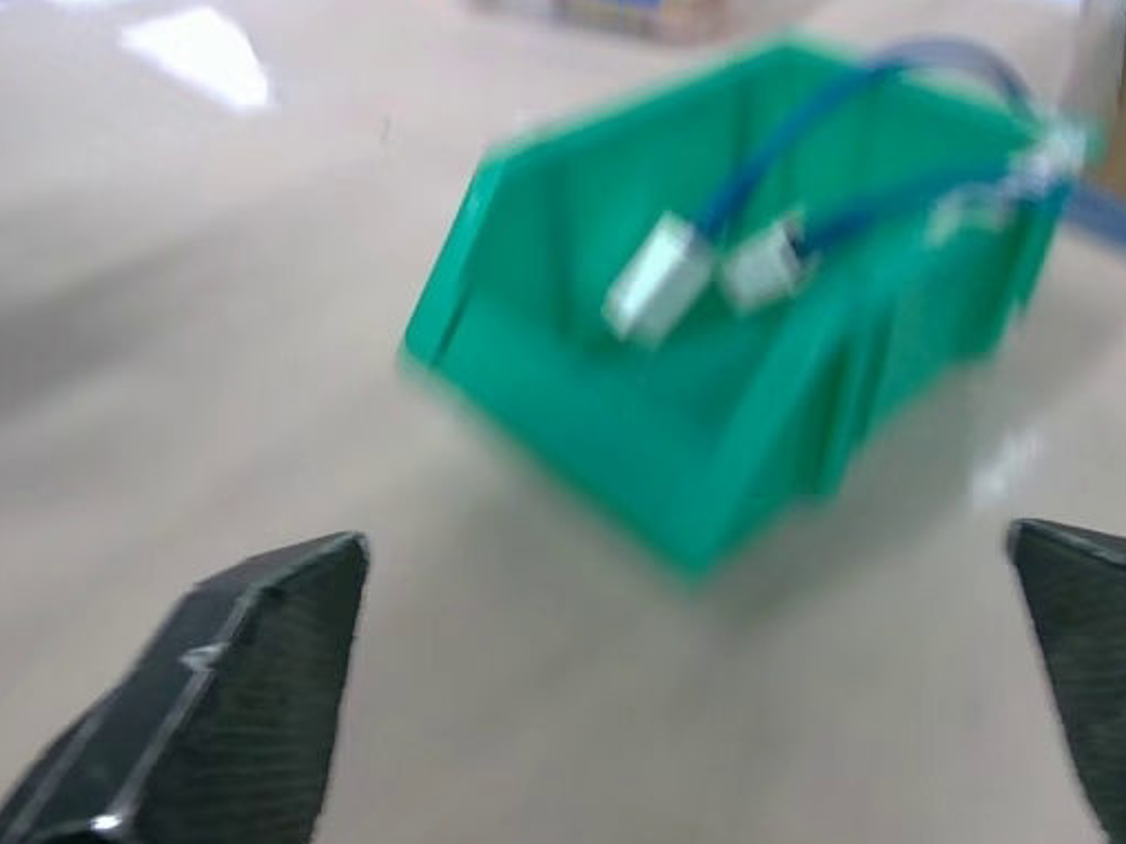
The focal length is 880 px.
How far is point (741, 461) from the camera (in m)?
0.200
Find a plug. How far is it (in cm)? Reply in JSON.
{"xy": [670, 271], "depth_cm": 27.4}
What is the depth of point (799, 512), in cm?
23.8
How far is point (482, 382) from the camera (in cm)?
23.9
